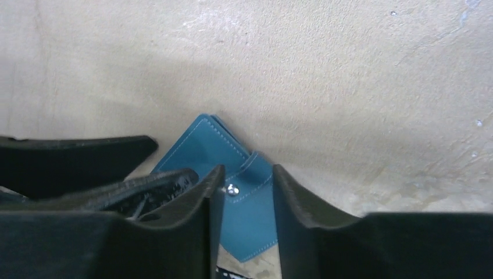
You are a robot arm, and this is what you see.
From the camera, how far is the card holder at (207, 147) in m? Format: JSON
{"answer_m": 0.173}

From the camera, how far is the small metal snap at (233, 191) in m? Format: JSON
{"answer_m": 0.179}

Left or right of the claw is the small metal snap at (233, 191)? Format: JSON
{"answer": "left"}

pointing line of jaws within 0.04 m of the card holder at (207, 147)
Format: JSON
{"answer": true}

